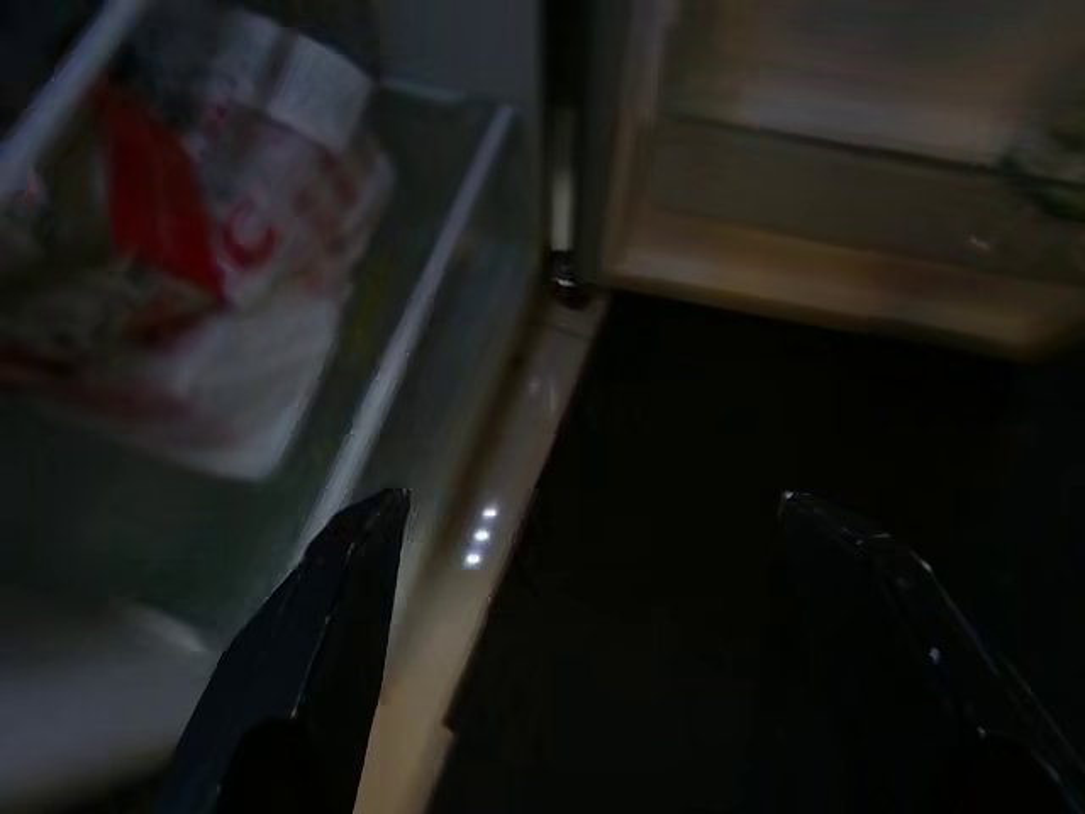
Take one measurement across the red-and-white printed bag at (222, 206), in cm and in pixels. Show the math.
Real size ≈ 27.6 cm
Edge pixels: (119, 436), (301, 34)
Apparent size = √((301 − 119)² + (436 − 34)²) = 441 px
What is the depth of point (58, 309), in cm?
36.5
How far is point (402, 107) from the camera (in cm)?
55.2
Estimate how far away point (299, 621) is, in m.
0.074
